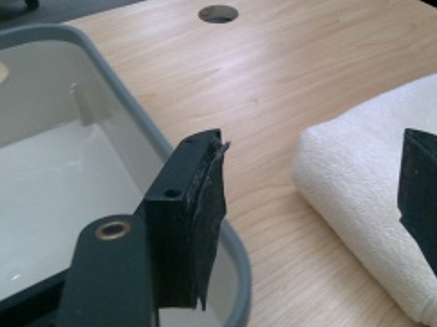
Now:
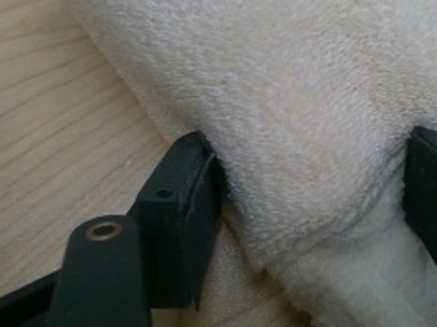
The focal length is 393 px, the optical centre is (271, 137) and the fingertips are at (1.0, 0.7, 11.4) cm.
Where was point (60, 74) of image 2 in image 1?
[299, 233]
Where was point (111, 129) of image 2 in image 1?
[325, 260]
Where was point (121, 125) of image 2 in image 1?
[330, 258]
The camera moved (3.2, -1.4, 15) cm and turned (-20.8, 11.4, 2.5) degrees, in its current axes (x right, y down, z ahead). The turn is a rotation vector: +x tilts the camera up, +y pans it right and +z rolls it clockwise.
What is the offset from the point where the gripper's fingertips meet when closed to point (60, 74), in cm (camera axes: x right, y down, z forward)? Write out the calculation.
In image 1: (299, 233)
Lens distortion: small
Without the rotation = (299, 233) rotated by (20.8, -11.4, -2.5) degrees = (221, 88)
Parallax in x = 221 - 60 = 161 px
Pixels from centre = 221 - 271 = -50 px
Depth = (focal length * move right - pixels from centre * move ahead) / parallax = (393 * 3.2 - (-50) * 15) / 161 = (1257.6 - (-750)) / 161 = 2007.6 / 161 = 12.5 cm
Right of the camera = (x - centre x) * depth / focal length = (60 - 271) * 12.5 / 393 = -6.7 cm
Down from the camera = (y - centre y) * depth / focal length = (74 - 137) * 12.5 / 393 = -2.0 cm
Offset = (right, down, depth) - fingertips = (-6.7, -2.0, 12.5) - (1.0, 0.7, 11.4) = (-7.7, -2.7, 1.1) cm
Would closing now pinch that exact spot? no
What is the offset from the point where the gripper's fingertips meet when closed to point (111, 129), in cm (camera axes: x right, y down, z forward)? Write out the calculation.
In image 1: (325, 260)
Lens distortion: small
Without the rotation = (325, 260) rotated by (20.8, -11.4, -2.5) degrees = (247, 112)
Parallax in x = 247 - 111 = 136 px
Pixels from centre = 247 - 271 = -24 px
Depth = (focal length * move right - pixels from centre * move ahead) / parallax = (393 * 3.2 - (-24) * 15) / 136 = (1257.6 - (-360)) / 136 = 1617.6 / 136 = 11.9 cm
Right of the camera = (x - centre x) * depth / focal length = (111 - 271) * 11.9 / 393 = -4.8 cm
Down from the camera = (y - centre y) * depth / focal length = (129 - 137) * 11.9 / 393 = -0.2 cm
Offset = (right, down, depth) - fingertips = (-4.8, -0.2, 11.9) - (1.0, 0.7, 11.4) = (-5.8, -0.9, 0.5) cm
Would closing now pinch that exact spot? no
